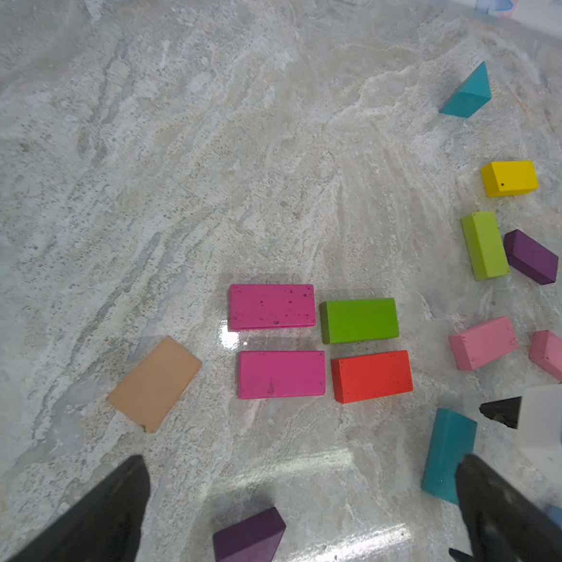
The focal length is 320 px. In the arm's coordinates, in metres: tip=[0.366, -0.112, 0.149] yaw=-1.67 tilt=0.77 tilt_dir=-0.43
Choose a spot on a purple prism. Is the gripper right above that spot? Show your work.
Purple prism: pixel (249, 537)
Going straight down, the gripper lands at: (244, 413)
Offset right in the image: about 0.003 m
Offset up in the image: about -0.062 m
Image right, in the arm's axes = (cos(yaw), sin(yaw)) = (cos(-1.67), sin(-1.67)) = (-0.099, -0.995)
Image up, in the arm's axes = (-sin(yaw), cos(yaw)) = (0.995, -0.099)
Move = offset right * image right + offset up * image up = 0.003 * (-0.099, -0.995) + (-0.062) * (0.995, -0.099) = (-0.062, 0.003) m
New position = tip + move = (0.366, -0.112) + (-0.062, 0.003) = (0.304, -0.109) m
Distance to move = sqrt((-0.062)^2 + 0.003^2) = 0.062 m
Lined up (within 0.02 m)? 0.062 >= 0.02, so no
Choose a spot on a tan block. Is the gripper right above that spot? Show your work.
Tan block: pixel (154, 383)
Going straight down, the gripper lands at: (244, 413)
Offset right in the image: about -0.055 m
Offset up in the image: about 0.020 m
Image right, in the arm's axes = (cos(yaw), sin(yaw)) = (cos(-1.67), sin(-1.67)) = (-0.099, -0.995)
Image up, in the arm's axes = (-sin(yaw), cos(yaw)) = (0.995, -0.099)
Move = offset right * image right + offset up * image up = -0.055 * (-0.099, -0.995) + 0.020 * (0.995, -0.099) = (0.025, 0.053) m
New position = tip + move = (0.366, -0.112) + (0.025, 0.053) = (0.391, -0.059) m
Distance to move = sqrt(0.025^2 + 0.053^2) = 0.059 m
Lined up (within 0.02 m)? 0.059 >= 0.02, so no
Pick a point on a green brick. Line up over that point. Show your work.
Green brick: pixel (357, 319)
Going straight down, the gripper lands at: (244, 413)
Offset right in the image: about 0.080 m
Offset up in the image: about 0.061 m
Image right, in the arm's axes = (cos(yaw), sin(yaw)) = (cos(-1.67), sin(-1.67)) = (-0.099, -0.995)
Image up, in the arm's axes = (-sin(yaw), cos(yaw)) = (0.995, -0.099)
Move = offset right * image right + offset up * image up = 0.080 * (-0.099, -0.995) + 0.061 * (0.995, -0.099) = (0.053, -0.086) m
New position = tip + move = (0.366, -0.112) + (0.053, -0.086) = (0.419, -0.198) m
Distance to move = sqrt(0.053^2 + (-0.086)^2) = 0.101 m
Lined up to begin with (within 0.02 m)? 0.101 >= 0.02, so no
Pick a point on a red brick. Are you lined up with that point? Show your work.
Red brick: pixel (371, 376)
Going straight down, the gripper lands at: (244, 413)
Offset right in the image: about 0.091 m
Offset up in the image: about 0.022 m
Image right, in the arm's axes = (cos(yaw), sin(yaw)) = (cos(-1.67), sin(-1.67)) = (-0.099, -0.995)
Image up, in the arm's axes = (-sin(yaw), cos(yaw)) = (0.995, -0.099)
Move = offset right * image right + offset up * image up = 0.091 * (-0.099, -0.995) + 0.022 * (0.995, -0.099) = (0.013, -0.093) m
New position = tip + move = (0.366, -0.112) + (0.013, -0.093) = (0.379, -0.205) m
Distance to move = sqrt(0.013^2 + (-0.093)^2) = 0.094 m
Lined up (within 0.02 m)? 0.094 >= 0.02, so no
